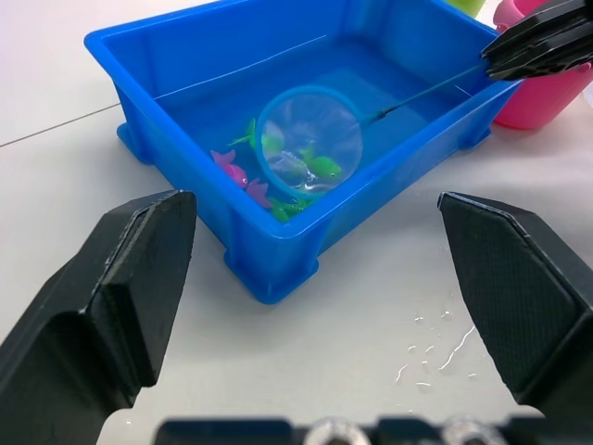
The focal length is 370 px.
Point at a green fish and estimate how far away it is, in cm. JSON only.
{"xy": [324, 167], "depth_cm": 25.6}
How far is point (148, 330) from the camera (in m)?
0.07
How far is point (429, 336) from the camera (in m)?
0.23
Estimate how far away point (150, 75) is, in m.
0.27
